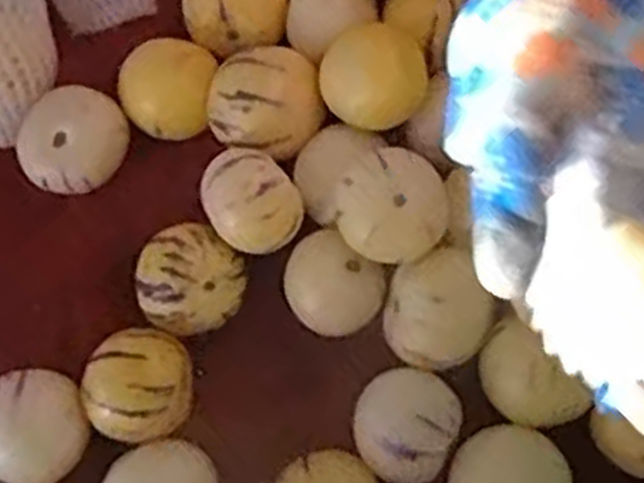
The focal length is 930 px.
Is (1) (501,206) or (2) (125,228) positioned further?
(2) (125,228)

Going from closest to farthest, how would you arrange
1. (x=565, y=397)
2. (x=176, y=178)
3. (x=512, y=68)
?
(x=512, y=68) < (x=565, y=397) < (x=176, y=178)

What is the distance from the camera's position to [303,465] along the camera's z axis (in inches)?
18.44

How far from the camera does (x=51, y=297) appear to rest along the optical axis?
0.526 meters

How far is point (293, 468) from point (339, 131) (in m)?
0.170

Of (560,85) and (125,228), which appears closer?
(560,85)

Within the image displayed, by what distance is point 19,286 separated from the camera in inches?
20.89

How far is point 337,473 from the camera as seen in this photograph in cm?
46.5

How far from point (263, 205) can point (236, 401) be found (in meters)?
0.163

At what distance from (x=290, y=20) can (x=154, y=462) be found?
9.46 inches

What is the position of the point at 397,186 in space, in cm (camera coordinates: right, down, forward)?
(3.6, -2.6, 44.4)

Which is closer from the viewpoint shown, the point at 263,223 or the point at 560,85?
the point at 560,85

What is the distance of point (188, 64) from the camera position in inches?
19.94

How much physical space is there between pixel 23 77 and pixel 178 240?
0.426ft

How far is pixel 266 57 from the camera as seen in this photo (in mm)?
490

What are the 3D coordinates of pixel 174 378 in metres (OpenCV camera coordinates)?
(-0.071, 0.066, 0.469)

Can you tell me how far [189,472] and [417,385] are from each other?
0.120 metres

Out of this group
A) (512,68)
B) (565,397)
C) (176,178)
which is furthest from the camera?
(176,178)

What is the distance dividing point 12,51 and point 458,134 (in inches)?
12.32

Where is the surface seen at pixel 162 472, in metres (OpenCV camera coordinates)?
(-0.077, 0.111, 0.474)

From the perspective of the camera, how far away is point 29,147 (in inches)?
20.00

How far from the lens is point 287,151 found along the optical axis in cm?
49.5

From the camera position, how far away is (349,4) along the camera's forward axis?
49.7 centimetres
